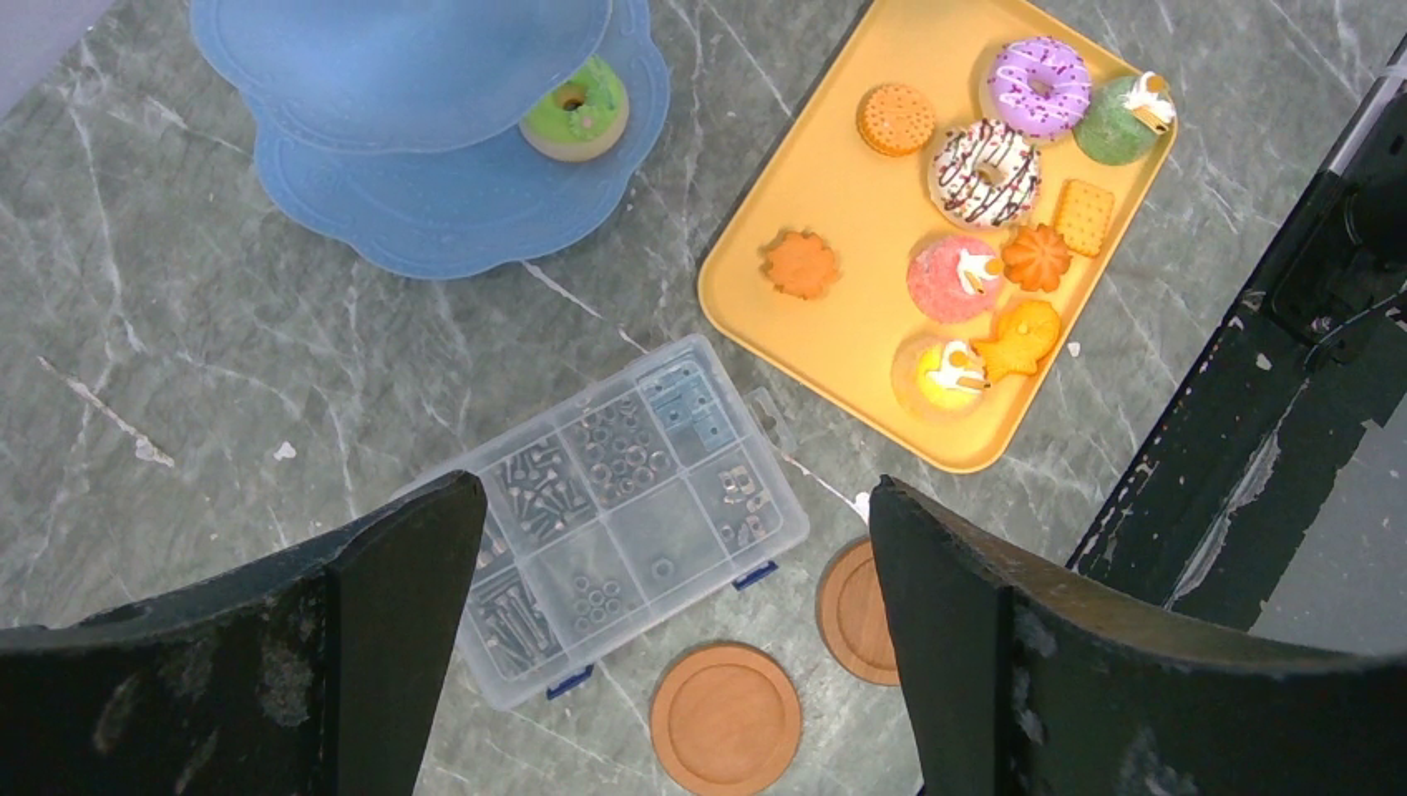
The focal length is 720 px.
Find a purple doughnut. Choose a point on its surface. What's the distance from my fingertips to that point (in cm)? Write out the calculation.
Where the fingertips would meet: pixel (672, 486), depth ≈ 14.9 cm
Purple doughnut: pixel (1037, 62), depth ≈ 45.7 cm
Forward = object depth − fingertip depth = 45.7 − 14.9 = 30.8 cm
Right of the fingertips ≈ 22.2 cm
Down from the fingertips ≈ -23.6 cm
Distance = √(forward² + right² + down²) = √(30.8² + 22.2² + (-23.6)²) = 44.7 cm
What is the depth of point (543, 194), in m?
0.446
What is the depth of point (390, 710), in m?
0.106
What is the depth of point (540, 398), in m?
0.445
